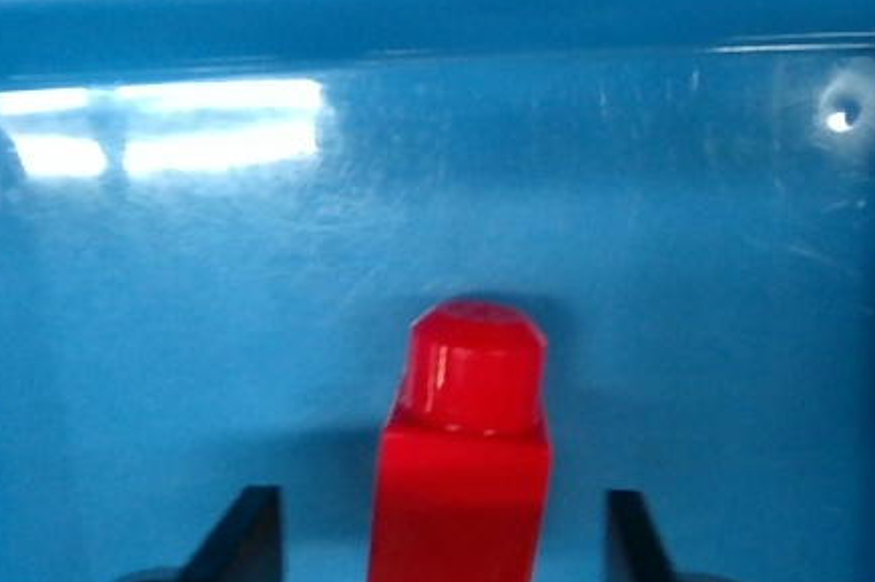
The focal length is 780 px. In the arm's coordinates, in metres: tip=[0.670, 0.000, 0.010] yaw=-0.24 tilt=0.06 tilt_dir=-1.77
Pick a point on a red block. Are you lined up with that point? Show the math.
Red block: pixel (464, 466)
Spot straight below the gripper: (441, 553)
Offset right in the image ~ 0.005 m
Offset up in the image ~ 0.028 m
Image right, in the arm's axes = (cos(yaw), sin(yaw)) = (cos(-0.24), sin(-0.24)) = (0.971, -0.238)
Image up, in the arm's axes = (-sin(yaw), cos(yaw)) = (0.238, 0.971)
Move = offset right * image right + offset up * image up = 0.005 * (0.971, -0.238) + 0.028 * (0.238, 0.971) = (0.012, 0.026) m
Goal = tip + move = (0.670, 0.000) + (0.012, 0.026) = (0.682, 0.026) m
Length of the move = sqrt(0.012**2 + 0.026**2) = 0.029 m
Lined up (within 0.02 m)? 0.029 >= 0.02, so no
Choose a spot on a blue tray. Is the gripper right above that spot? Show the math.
Blue tray: pixel (785, 145)
Spot straight below the gripper: (441, 553)
Offset right in the image ~ 0.073 m
Offset up in the image ~ 0.085 m
Image right, in the arm's axes = (cos(yaw), sin(yaw)) = (cos(-0.24), sin(-0.24)) = (0.971, -0.238)
Image up, in the arm's axes = (-sin(yaw), cos(yaw)) = (0.238, 0.971)
Move = offset right * image right + offset up * image up = 0.073 * (0.971, -0.238) + 0.085 * (0.238, 0.971) = (0.091, 0.065) m
Goal = tip + move = (0.670, 0.000) + (0.091, 0.065) = (0.761, 0.065) m
Length of the move = sqrt(0.091**2 + 0.065**2) = 0.112 m
Lined up (within 0.02 m)? 0.112 >= 0.02, so no
